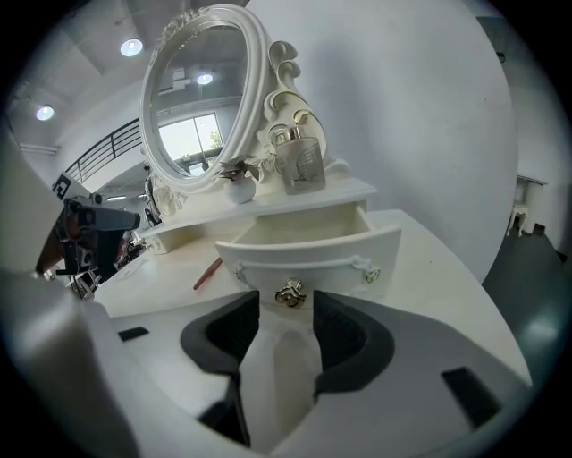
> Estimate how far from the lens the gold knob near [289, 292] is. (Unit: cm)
9.8
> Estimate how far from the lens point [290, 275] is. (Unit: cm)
10.3
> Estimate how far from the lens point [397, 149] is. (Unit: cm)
29.3
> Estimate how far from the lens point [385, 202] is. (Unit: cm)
39.8
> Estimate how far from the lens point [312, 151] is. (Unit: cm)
16.7
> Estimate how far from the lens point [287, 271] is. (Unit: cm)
10.2
